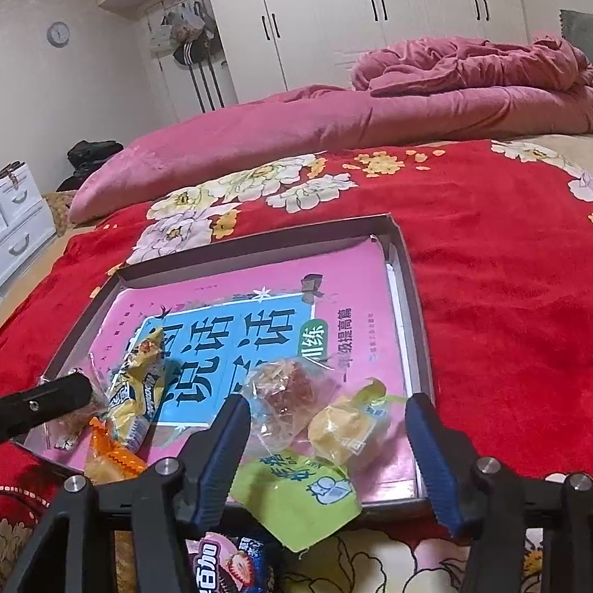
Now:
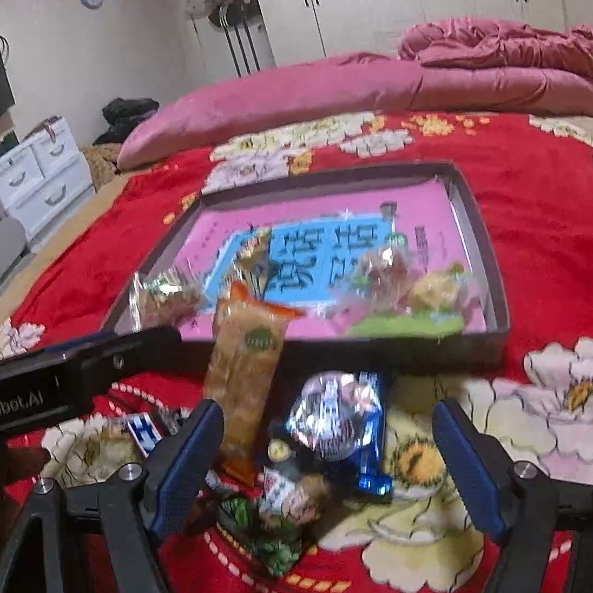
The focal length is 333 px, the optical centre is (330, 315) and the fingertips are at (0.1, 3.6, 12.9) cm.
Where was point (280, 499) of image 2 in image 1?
out of view
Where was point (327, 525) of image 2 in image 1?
out of view
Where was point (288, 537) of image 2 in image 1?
out of view
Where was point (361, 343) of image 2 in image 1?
[237, 510]
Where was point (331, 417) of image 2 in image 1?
[207, 588]
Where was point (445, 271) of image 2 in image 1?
[356, 399]
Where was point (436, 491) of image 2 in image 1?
out of view
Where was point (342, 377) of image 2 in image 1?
[221, 542]
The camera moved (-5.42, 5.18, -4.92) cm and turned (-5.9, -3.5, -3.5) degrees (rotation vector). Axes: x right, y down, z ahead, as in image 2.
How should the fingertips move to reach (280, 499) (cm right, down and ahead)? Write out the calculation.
In image 1: out of view, so can't triangulate
Depth ≈ 12.5 cm
Right of the camera ≈ -2.1 cm
Down from the camera ≈ 7.9 cm
From the fingertips = (right, down, depth) - fingertips = (-2.1, 7.9, 12.5) - (0.1, 3.6, 12.9) = (-2.2, 4.3, -0.4) cm
If I closed now, would that point be between the fingertips? no
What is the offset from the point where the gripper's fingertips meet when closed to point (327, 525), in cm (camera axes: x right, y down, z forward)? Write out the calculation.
In image 1: out of view, so can't triangulate
Depth ≈ 13.6 cm
Right of the camera ≈ -0.2 cm
Down from the camera ≈ 10.0 cm
From the fingertips = (right, down, depth) - fingertips = (-0.2, 10.0, 13.6) - (0.1, 3.6, 12.9) = (-0.3, 6.4, 0.7) cm
If I closed now, would that point be between the fingertips? no
